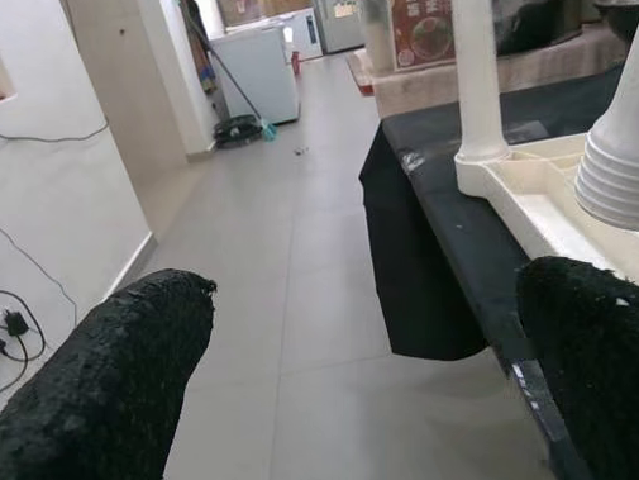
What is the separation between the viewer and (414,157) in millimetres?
614

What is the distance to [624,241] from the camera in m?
0.33

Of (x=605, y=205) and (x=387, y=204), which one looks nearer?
(x=605, y=205)

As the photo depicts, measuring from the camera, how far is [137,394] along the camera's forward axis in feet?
0.23

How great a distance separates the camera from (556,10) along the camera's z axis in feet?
3.45

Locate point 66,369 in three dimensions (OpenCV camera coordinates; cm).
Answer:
(-3.1, 1.6, 6.4)

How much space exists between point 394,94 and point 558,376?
3.589 ft

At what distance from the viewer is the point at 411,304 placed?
0.88m

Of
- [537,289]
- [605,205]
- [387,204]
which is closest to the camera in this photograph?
[537,289]

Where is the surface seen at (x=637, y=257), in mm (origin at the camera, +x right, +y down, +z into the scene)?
(193, 11, 309)

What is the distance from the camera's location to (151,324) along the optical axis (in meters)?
0.08

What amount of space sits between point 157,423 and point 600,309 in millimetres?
67

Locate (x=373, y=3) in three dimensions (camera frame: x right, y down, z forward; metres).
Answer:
(0.117, -0.508, 1.094)

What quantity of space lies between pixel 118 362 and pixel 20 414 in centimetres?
1.3

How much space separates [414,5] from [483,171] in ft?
2.48

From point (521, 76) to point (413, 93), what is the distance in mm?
228

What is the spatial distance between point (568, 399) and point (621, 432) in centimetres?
1.4

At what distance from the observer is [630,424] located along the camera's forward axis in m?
0.07

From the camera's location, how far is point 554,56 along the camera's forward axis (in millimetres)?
1049

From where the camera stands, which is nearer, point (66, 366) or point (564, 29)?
point (66, 366)

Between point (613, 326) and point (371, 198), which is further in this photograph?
point (371, 198)

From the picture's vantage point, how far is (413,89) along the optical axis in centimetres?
111.0

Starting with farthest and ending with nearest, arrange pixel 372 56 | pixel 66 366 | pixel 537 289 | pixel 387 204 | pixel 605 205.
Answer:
pixel 372 56, pixel 387 204, pixel 605 205, pixel 537 289, pixel 66 366
